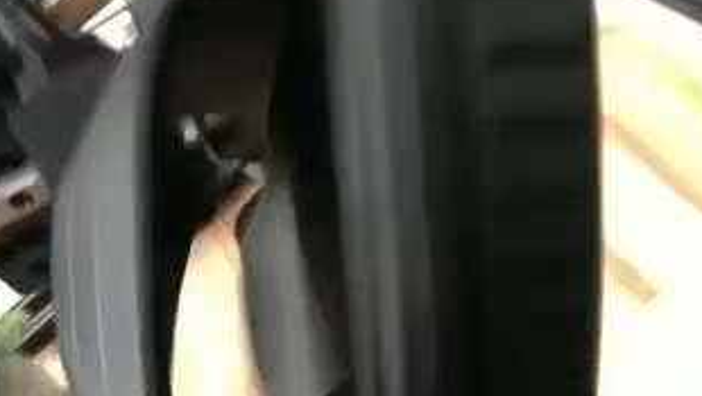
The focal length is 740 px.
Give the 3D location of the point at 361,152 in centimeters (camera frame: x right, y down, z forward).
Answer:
(0.1, -0.4, 6.8)

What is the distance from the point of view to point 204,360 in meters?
0.569

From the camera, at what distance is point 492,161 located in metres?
0.064

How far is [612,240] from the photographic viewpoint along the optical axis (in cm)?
41.6

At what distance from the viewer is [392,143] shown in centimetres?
6.6

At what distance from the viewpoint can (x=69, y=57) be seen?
183 millimetres

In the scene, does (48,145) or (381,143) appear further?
(48,145)

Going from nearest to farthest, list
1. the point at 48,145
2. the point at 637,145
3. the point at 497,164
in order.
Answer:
the point at 497,164 < the point at 48,145 < the point at 637,145

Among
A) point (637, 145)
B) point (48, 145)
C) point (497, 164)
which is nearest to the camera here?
point (497, 164)

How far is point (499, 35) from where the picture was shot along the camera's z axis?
0.064 meters

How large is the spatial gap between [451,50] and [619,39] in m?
0.498

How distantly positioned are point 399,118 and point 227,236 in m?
0.604

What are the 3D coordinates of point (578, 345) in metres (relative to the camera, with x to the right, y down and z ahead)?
(0.021, 0.014, 0.065)

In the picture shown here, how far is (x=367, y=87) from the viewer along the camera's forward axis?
0.067m

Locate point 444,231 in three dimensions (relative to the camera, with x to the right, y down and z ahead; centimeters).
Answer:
(0.8, 0.3, 6.5)

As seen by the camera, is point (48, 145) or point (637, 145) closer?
point (48, 145)

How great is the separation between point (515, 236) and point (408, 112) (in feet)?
0.047

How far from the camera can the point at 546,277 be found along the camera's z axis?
6.5 centimetres

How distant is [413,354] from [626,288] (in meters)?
0.359

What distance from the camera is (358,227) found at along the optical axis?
69 millimetres

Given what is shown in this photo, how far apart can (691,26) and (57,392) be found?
0.582m

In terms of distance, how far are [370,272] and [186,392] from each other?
20.74 inches
